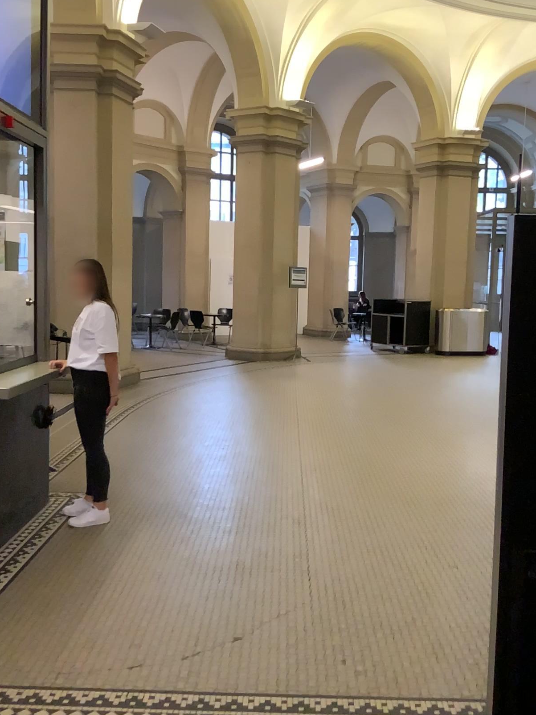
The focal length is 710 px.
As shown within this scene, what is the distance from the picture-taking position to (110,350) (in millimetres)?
4400

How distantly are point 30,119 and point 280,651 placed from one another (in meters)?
3.41

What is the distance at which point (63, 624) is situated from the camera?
10.7ft

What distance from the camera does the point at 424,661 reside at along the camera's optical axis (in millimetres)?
3020

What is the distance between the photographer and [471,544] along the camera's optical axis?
169 inches

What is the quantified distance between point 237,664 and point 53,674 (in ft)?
2.38

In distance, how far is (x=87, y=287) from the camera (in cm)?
437

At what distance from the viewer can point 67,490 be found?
4901mm

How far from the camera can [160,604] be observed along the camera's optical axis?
137 inches

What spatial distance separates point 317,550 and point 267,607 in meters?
0.74

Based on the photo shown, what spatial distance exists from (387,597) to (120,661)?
136 centimetres

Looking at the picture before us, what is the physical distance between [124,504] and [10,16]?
3065mm

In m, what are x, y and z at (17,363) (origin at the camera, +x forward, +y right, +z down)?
(4.58, -1.60, 0.04)

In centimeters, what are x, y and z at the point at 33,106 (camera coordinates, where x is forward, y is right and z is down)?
(446, -148, -158)

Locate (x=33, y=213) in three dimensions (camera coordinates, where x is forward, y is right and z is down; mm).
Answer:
(4609, -1516, -934)

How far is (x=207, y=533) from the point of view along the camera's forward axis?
437 centimetres

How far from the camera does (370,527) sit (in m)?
4.52
